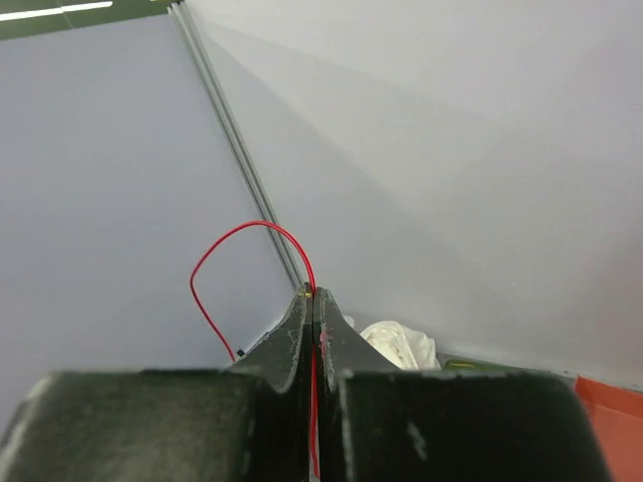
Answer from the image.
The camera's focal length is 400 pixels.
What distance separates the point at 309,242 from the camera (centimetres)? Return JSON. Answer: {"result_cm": 107.5}
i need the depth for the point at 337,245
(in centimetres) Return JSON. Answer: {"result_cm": 101.8}
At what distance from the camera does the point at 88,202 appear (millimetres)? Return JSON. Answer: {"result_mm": 776}
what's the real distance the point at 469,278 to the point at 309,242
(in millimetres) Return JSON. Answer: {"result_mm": 429}
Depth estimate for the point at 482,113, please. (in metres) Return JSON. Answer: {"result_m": 0.643}
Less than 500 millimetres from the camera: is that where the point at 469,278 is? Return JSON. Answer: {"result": false}
